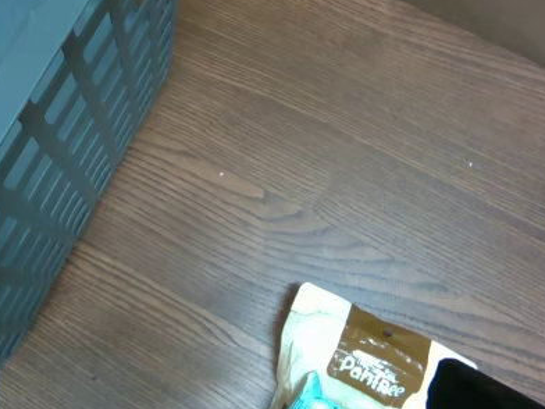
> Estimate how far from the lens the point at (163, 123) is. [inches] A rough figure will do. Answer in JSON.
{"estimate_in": 17}
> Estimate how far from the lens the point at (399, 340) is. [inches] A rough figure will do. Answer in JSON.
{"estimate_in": 15}
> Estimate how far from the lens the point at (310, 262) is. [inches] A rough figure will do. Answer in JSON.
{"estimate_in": 16}
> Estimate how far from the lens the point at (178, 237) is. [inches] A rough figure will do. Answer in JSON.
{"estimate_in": 16}
